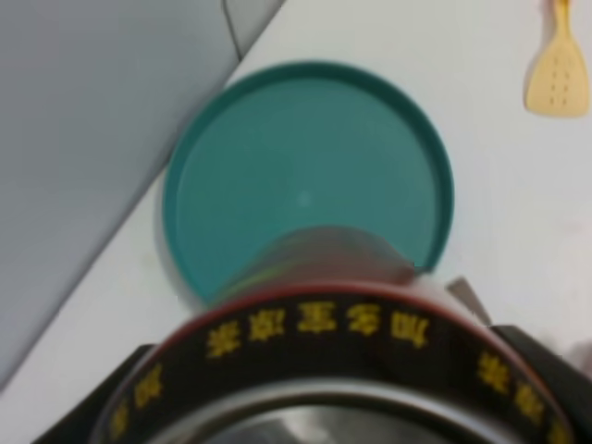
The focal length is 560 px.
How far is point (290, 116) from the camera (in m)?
0.454
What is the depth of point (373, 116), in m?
0.451
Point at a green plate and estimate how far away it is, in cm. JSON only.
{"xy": [307, 143], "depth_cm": 45.0}
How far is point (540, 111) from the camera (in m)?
0.451
